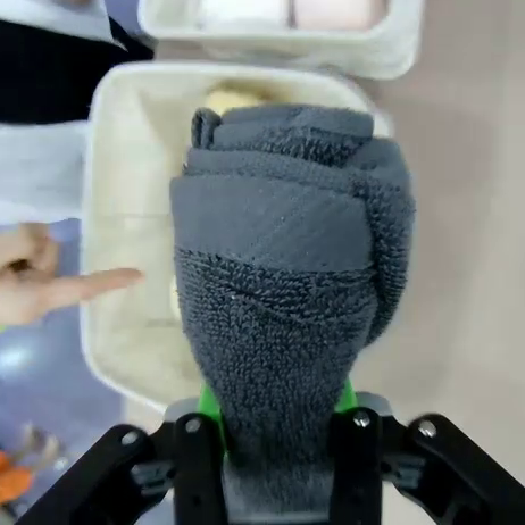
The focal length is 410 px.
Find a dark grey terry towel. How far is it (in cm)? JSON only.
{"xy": [293, 203], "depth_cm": 10.0}
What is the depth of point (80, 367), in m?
1.747
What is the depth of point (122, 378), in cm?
35.8
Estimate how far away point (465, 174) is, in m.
0.339
